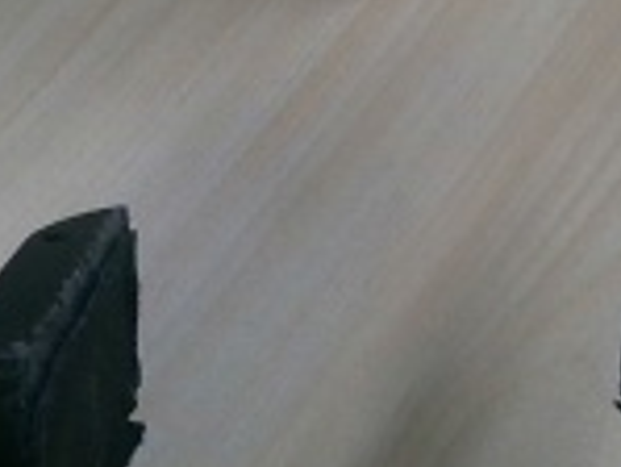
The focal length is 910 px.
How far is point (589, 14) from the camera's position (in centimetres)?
18.8

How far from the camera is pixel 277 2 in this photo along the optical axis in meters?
0.192

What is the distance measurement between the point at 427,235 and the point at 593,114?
0.042m

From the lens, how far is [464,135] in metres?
0.179

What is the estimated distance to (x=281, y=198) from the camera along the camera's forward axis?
0.176m

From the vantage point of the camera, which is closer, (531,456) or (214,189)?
(531,456)

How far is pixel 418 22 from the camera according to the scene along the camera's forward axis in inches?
7.43

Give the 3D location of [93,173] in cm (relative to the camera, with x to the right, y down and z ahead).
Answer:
(-4.3, -1.2, 18.0)

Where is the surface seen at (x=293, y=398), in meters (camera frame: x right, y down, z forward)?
(-0.003, 0.029, 0.162)

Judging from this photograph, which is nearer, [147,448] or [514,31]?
[147,448]

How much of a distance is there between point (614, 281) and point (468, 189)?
0.032 metres

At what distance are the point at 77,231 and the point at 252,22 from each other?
106mm

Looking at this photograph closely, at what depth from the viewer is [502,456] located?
0.157 metres

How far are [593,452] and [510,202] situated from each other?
0.048 m

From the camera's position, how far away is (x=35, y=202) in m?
0.179

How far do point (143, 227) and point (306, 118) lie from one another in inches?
1.53

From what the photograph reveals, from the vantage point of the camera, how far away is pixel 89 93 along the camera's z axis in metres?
0.187

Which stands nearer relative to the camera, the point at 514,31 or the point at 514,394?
the point at 514,394

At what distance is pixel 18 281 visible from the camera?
85mm

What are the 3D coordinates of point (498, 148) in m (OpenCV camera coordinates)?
(0.037, -0.017, 0.178)
